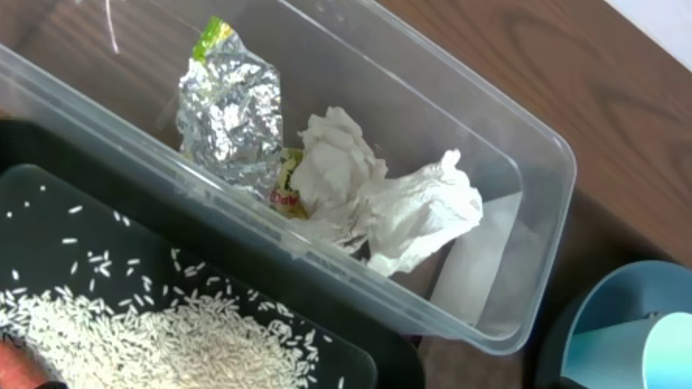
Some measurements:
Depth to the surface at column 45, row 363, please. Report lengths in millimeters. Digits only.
238

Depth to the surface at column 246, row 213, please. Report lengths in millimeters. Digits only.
212

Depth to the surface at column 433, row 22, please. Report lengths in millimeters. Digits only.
420

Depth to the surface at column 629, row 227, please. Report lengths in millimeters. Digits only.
439

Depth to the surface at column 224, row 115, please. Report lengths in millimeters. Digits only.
286

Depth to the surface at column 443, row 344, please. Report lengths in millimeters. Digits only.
335

